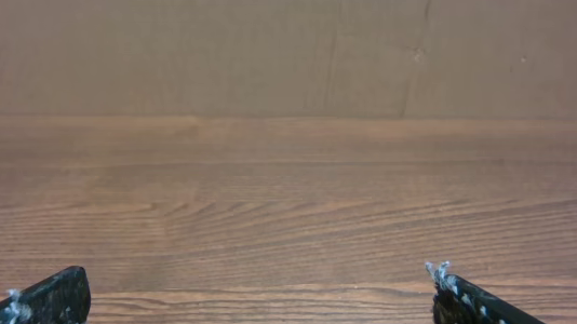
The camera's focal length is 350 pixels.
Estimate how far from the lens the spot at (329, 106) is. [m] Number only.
0.627
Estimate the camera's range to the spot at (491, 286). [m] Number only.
0.318
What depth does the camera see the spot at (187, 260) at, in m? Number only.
0.318
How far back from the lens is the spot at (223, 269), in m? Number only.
0.312
